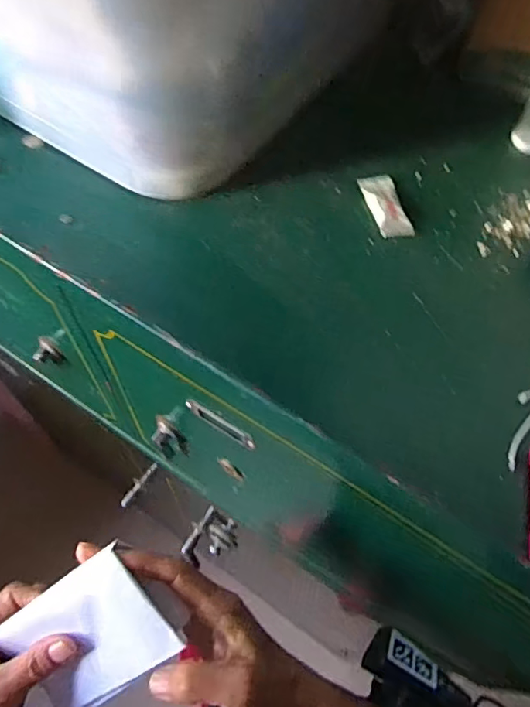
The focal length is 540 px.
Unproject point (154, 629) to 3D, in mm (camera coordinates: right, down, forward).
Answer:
(-66, 164, 323)

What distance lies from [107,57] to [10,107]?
14.4 cm

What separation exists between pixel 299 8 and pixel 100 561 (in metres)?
0.35

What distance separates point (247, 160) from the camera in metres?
0.39

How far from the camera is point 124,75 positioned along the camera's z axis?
293 millimetres

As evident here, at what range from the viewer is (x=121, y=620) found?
0.33 m

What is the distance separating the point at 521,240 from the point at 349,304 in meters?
0.13

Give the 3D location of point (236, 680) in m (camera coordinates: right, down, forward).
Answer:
(-0.016, 0.186, 0.310)

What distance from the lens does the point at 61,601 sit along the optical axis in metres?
0.33

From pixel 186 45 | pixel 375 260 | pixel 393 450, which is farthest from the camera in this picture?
pixel 375 260

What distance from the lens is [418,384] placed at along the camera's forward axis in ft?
1.06

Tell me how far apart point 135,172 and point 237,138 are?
7.2 cm

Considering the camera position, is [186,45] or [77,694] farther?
[77,694]

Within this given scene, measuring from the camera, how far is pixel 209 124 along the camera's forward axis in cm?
33.4

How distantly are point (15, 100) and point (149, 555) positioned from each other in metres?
0.33

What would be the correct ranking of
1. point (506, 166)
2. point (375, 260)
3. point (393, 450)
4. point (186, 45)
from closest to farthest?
point (186, 45) → point (393, 450) → point (375, 260) → point (506, 166)

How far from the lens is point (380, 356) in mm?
334

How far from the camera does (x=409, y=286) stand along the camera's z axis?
0.35 m

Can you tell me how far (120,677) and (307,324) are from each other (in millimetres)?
248

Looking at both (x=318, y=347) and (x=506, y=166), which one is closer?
(x=318, y=347)

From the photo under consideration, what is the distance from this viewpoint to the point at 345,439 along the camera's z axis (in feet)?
1.07

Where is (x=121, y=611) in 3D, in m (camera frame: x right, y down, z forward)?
(-0.086, 0.155, 0.325)

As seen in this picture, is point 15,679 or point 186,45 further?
point 15,679
